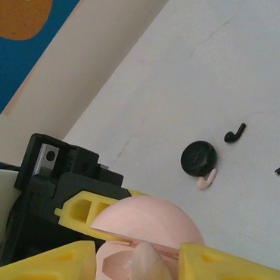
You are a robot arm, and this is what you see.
(1) Depth comparison between the round black disc located at (198, 158) and the earbud located at (149, 269): which is farther?
Solution: the round black disc
(2) Would you say the round black disc located at (198, 158) is wider than 10 cm? Answer yes or no.
Solution: no
